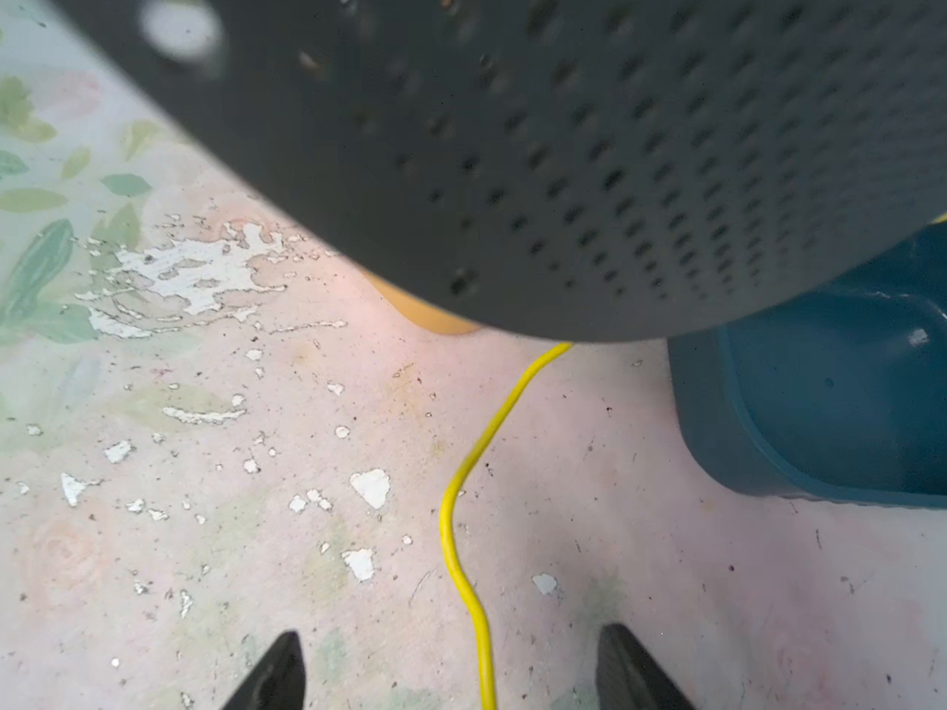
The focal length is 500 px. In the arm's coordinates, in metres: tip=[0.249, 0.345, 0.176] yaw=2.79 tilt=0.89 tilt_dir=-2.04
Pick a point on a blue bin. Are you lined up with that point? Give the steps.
Blue bin: pixel (874, 379)
Where the gripper would land if it went straight down: (391, 621)
Offset right in the image ≈ 0.309 m
Offset up in the image ≈ 0.133 m
Image right, in the arm's axes = (cos(yaw), sin(yaw)) = (cos(2.79), sin(2.79)) = (-0.939, 0.344)
Image up, in the arm's axes = (-sin(yaw), cos(yaw)) = (-0.344, -0.939)
Move = offset right * image right + offset up * image up = 0.309 * (-0.939, 0.344) + 0.133 * (-0.344, -0.939) = (-0.336, -0.019) m
Goal = tip + move = (0.249, 0.345) + (-0.336, -0.019) = (-0.087, 0.326) m
Distance to move = sqrt((-0.336)^2 + (-0.019)^2) = 0.337 m
Lined up (within 0.02 m)? 0.337 >= 0.02, so no
